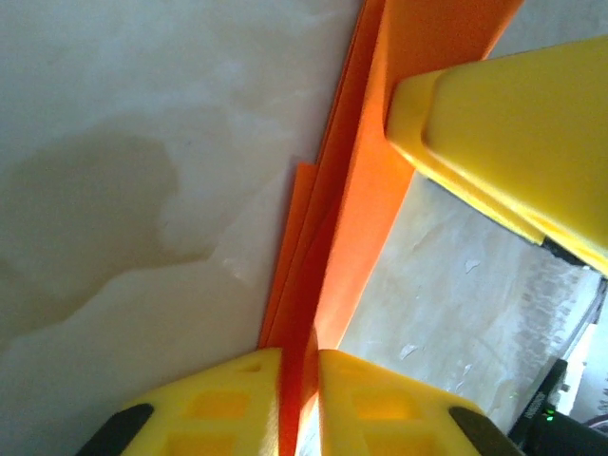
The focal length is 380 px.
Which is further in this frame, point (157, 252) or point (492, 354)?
point (492, 354)

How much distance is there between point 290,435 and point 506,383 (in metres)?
0.26

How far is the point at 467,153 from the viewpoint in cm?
6.6

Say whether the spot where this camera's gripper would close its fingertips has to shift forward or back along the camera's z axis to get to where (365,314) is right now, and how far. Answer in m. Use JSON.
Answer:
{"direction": "forward", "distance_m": 0.026}

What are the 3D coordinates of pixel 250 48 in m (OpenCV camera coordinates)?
(-0.009, -0.034, 0.069)

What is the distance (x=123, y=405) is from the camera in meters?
0.07

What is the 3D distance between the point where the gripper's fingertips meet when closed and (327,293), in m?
0.02

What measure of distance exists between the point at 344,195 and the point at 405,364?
0.09m

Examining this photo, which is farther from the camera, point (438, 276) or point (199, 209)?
point (438, 276)

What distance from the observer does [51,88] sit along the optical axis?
0.05 meters

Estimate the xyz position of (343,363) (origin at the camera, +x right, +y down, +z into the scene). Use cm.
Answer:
(1.0, 2.9, 8.1)

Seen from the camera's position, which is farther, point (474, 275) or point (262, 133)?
point (474, 275)

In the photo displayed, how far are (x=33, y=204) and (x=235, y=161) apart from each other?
0.03 metres

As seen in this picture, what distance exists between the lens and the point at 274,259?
8.7 cm

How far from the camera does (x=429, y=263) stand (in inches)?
5.60

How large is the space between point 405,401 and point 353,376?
1.1 centimetres

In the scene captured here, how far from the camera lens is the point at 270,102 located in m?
0.07

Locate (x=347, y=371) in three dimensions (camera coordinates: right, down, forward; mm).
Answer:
(10, 29, 77)

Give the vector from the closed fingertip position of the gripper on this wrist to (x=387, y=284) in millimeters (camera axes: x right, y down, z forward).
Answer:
(29, -17, 31)

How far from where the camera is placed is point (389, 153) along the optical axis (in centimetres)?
9.9

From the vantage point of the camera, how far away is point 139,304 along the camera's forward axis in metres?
0.07

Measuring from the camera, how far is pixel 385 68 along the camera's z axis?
0.292 feet

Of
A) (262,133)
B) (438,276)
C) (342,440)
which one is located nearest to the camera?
(342,440)

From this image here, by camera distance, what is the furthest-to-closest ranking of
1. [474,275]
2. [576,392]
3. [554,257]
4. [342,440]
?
[576,392] → [554,257] → [474,275] → [342,440]

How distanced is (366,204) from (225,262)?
41mm

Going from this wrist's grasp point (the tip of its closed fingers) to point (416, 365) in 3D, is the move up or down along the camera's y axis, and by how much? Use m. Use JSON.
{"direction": "down", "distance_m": 0.023}

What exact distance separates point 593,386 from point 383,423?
0.77 meters
